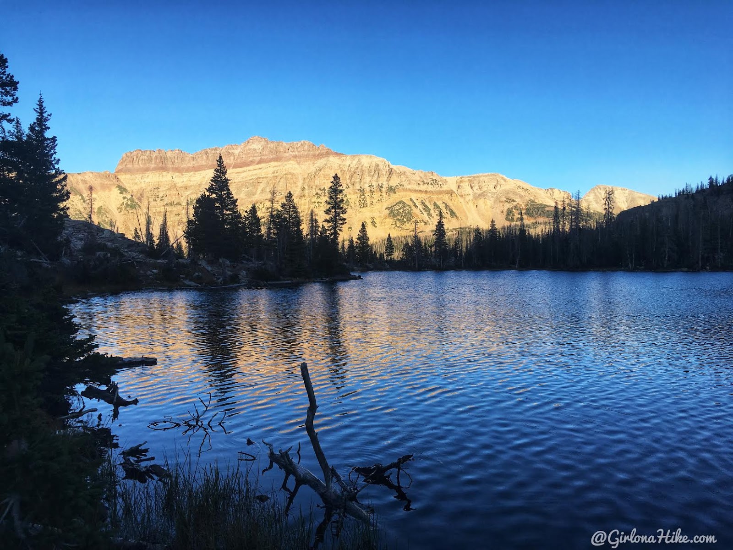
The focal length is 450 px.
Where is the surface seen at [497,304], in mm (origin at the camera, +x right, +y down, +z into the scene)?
(16636, 3700, 56719)

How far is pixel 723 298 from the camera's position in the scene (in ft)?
186

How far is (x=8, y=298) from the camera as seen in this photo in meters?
14.1

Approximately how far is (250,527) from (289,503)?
93.1 inches

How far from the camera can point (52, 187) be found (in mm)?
69438

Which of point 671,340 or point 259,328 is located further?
point 259,328

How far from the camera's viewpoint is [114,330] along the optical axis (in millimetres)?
38188

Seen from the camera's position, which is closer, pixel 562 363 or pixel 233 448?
pixel 233 448

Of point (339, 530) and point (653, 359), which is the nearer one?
point (339, 530)

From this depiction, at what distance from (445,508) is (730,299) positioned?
6244cm

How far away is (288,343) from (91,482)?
26.3 m

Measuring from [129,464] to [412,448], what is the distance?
8.16 m

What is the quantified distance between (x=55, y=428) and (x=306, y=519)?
25.9ft

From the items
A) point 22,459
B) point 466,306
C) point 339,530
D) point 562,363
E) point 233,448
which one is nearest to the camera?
point 22,459

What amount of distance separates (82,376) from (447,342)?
23.2 meters

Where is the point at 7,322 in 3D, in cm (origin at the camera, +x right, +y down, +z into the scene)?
(-898, 120, 1114)

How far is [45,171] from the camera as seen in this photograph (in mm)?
68000

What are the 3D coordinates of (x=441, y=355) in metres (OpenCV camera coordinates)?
(4.77, 5.09, 28.25)

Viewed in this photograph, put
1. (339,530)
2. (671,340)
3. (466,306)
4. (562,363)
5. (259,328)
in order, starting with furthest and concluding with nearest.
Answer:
(466,306) → (259,328) → (671,340) → (562,363) → (339,530)

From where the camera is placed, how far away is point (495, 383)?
21.5 m

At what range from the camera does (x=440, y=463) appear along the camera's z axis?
13.0 meters

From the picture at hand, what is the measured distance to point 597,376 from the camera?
74.1 ft

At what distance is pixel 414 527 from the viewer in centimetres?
970
